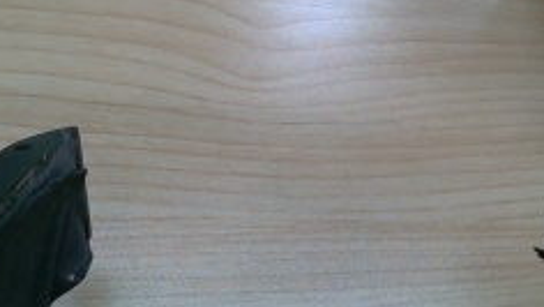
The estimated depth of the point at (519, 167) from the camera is 180 millimeters.
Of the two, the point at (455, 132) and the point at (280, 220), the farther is the point at (455, 132).
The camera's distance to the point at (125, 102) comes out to 162 millimeters.
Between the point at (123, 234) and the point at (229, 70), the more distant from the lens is the point at (229, 70).
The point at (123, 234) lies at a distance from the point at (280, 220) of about 44 millimeters.
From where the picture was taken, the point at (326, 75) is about 188 millimeters away.
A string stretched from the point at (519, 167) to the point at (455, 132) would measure 25 millimeters.
